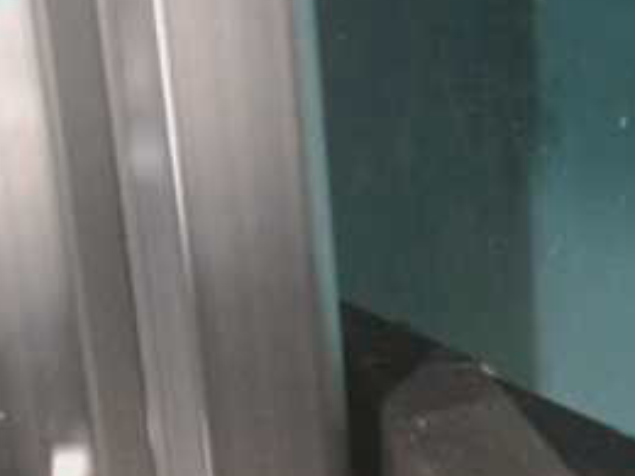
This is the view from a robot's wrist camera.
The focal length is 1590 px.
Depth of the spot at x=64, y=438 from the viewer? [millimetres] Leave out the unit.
116

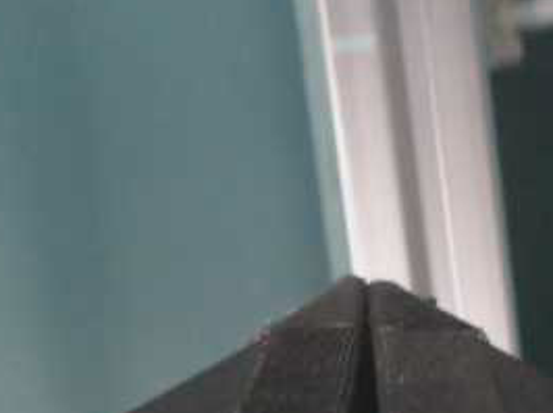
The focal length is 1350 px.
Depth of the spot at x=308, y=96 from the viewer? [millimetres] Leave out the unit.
307

